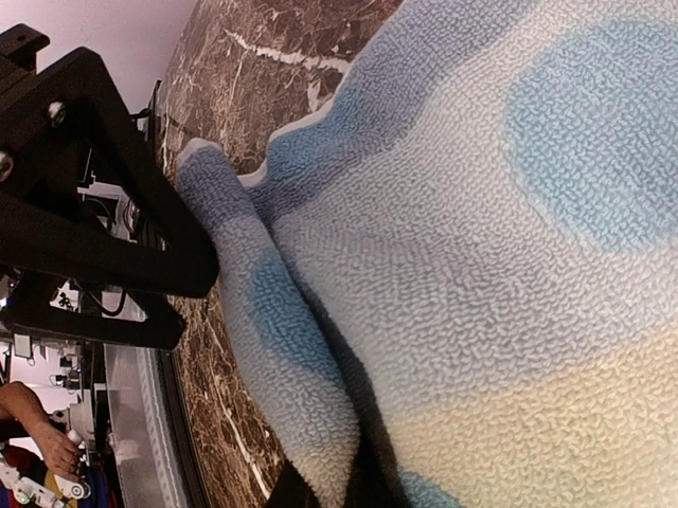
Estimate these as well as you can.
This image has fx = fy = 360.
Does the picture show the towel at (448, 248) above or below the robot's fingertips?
Above
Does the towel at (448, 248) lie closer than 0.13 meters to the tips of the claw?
Yes
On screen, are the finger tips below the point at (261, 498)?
No
